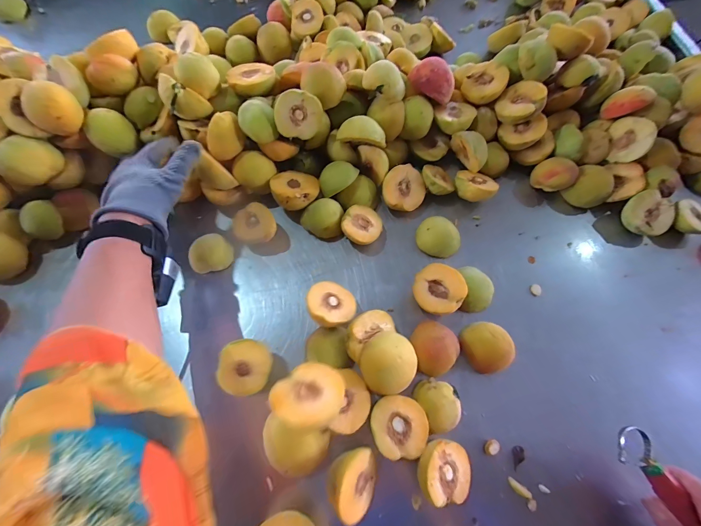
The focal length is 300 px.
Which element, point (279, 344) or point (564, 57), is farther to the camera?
point (564, 57)

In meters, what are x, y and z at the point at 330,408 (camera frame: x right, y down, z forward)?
(-0.018, 0.131, 0.270)

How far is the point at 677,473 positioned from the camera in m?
0.266

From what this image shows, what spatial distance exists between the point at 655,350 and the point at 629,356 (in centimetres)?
3.5

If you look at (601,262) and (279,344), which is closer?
(279,344)

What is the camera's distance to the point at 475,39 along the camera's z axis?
58.0cm

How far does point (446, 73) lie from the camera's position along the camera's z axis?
0.401 m

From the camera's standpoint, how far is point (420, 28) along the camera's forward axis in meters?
0.532

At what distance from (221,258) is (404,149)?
1.011ft

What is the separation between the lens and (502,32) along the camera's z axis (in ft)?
1.670

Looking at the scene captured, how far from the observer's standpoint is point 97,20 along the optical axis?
0.631m

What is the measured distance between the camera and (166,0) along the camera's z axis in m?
0.617

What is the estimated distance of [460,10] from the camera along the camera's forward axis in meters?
0.609

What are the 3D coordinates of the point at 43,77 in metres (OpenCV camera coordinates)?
(-0.378, -0.229, 0.368)

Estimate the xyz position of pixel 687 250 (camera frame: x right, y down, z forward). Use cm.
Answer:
(46.6, -1.7, 41.3)

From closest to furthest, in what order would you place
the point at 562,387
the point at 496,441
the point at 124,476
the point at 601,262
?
1. the point at 124,476
2. the point at 496,441
3. the point at 562,387
4. the point at 601,262

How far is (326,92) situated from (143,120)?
0.250 metres

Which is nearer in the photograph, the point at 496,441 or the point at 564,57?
the point at 496,441

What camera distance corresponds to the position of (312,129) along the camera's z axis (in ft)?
1.312

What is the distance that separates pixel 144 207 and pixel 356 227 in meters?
0.236

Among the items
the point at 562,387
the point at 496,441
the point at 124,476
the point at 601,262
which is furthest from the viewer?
the point at 601,262

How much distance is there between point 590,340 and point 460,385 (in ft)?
0.591

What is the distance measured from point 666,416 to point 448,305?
28.1 cm
